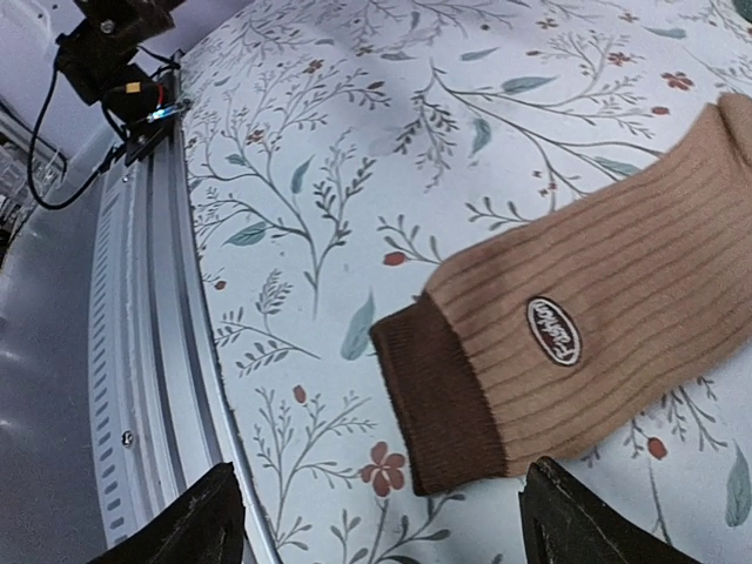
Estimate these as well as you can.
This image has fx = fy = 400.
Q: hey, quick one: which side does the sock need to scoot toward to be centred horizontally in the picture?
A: Left.
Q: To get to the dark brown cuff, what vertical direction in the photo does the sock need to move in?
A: Down.
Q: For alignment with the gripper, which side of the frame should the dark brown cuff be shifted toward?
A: Left.
